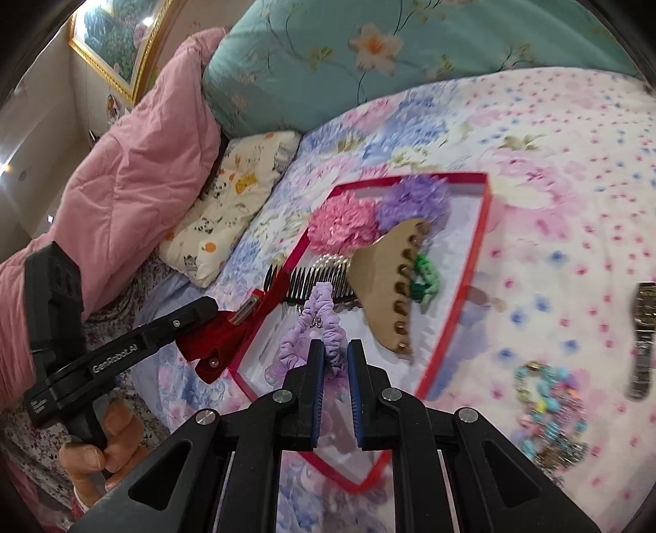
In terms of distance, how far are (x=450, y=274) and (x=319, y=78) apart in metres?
0.475

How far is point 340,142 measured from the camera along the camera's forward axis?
459 millimetres

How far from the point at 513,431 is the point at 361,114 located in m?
0.519

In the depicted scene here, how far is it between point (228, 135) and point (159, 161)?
10.88 inches

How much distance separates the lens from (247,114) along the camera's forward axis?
0.557 metres

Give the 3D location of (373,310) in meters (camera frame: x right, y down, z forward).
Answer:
(0.031, 0.022, 0.192)

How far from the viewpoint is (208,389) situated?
1.060 feet

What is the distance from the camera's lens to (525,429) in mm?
108

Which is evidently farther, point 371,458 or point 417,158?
point 417,158

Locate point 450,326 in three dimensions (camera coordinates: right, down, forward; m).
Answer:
(0.084, 0.032, 0.164)

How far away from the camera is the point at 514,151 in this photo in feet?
0.707

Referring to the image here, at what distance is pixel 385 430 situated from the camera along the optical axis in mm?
68

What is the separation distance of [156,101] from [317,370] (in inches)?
31.57

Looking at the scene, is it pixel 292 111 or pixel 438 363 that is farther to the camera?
pixel 292 111

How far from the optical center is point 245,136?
63.4 centimetres

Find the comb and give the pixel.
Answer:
(308,285)

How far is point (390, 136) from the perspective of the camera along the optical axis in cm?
37.2

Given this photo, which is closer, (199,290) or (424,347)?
(424,347)
